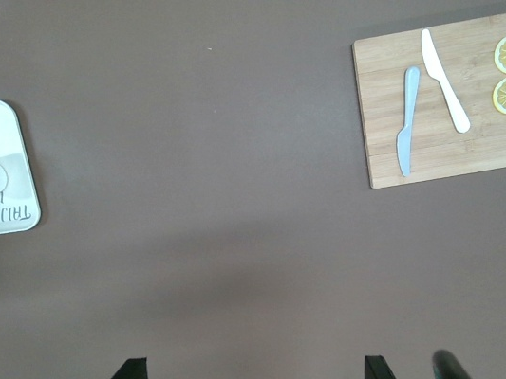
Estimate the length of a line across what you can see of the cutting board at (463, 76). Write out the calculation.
Actual span ≈ 23.9 cm
Opposite edges: (454, 22), (479, 171)
Apparent span = √((479 - 454)² + (171 - 22)²) = 151 px
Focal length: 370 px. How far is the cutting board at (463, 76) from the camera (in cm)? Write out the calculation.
Depth = focal length · actual span / apparent span = 370 · 23.9 / 151 = 58.6 cm
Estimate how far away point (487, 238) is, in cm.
63.9
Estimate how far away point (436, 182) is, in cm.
62.4
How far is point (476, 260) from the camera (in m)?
0.646
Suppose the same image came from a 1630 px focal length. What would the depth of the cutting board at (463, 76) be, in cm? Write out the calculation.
Depth = focal length · actual span / apparent span = 1630 · 23.9 / 151 = 258.0 cm
